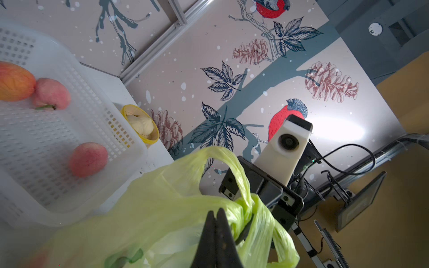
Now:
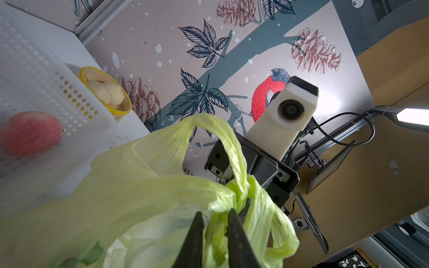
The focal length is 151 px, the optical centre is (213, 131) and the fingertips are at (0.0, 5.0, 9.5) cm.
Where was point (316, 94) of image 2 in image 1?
[309, 129]
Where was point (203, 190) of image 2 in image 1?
[216, 206]
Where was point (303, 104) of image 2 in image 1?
[297, 137]
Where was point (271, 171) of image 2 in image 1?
[275, 194]
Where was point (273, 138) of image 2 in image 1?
[277, 165]
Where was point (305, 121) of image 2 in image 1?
[300, 151]
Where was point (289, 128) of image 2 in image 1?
[288, 157]
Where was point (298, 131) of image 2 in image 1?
[297, 159]
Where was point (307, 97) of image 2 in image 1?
[300, 132]
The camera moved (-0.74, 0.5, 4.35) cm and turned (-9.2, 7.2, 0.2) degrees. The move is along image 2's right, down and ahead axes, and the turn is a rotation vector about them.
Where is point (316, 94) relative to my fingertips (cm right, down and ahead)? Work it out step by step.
Same point in image 1: (309, 129)
Lens distortion: small
With the camera's turn undone = (309, 129) rotated by (9.2, -7.2, -0.2) degrees = (285, 105)
Parallax in x = 285 − 316 = -31 px
Pixels from centre = 285 − 213 = 72 px
Depth = (focal length × move right − pixels from centre × move ahead) / parallax = (151 × (-0.74) − 72 × 4.35) / (-31) = (-111.74 − 313.2) / (-31) = -424.94 / (-31) = 13.7 cm
Right of the camera ≈ 9.4 cm
Down from the camera ≈ -3.1 cm
Offset = (right, down, depth) − fingertips = (9.4, -3.1, 13.7) − (0.0, 5.0, 9.5) = (9.4, -8.1, 4.2) cm
If I closed now, would that point be between the fingertips? no
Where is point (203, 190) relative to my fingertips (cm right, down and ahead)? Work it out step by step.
Same point in image 1: (216, 206)
Lens distortion: small, but non-square pixels can throw off triangulation
Depth ≈ 9.1 cm
Right of the camera = (x − centre x) × depth / focal length = (203 − 213) × 9.1 / 151 = -0.6 cm
Down from the camera = (y − centre y) × depth / focal length = (190 − 131) × 9.1 / 151 = 3.6 cm
Offset = (right, down, depth) − fingertips = (-0.6, 3.6, 9.1) − (0.0, 5.0, 9.5) = (-0.6, -1.4, -0.4) cm
If I closed now, would that point be between the fingertips? maybe
